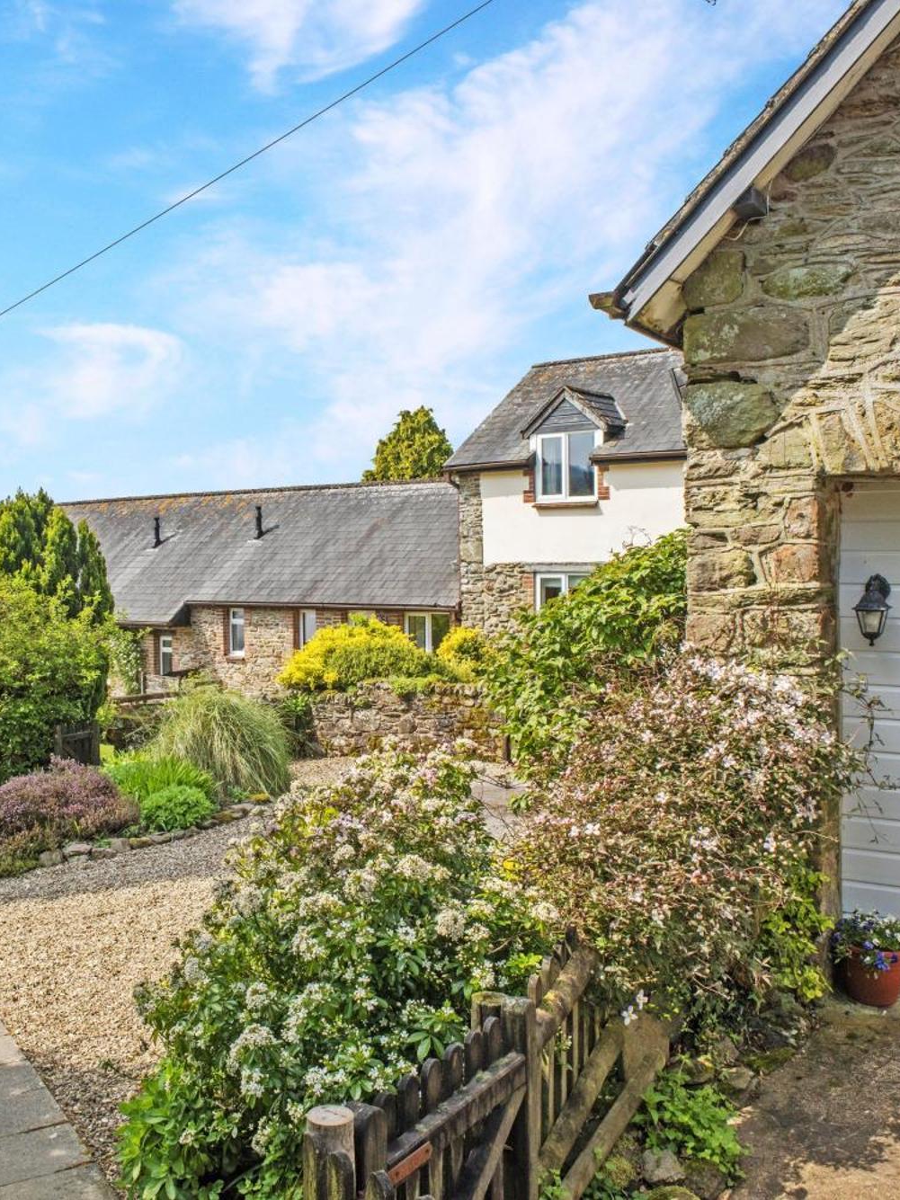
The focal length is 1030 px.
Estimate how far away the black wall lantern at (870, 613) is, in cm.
567.6
